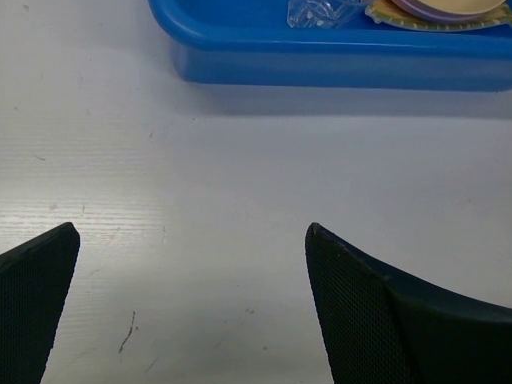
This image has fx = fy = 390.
(1) In a straight line, how far is the bin at (336, 66) from the fingertips?
Solution: 0.32 m
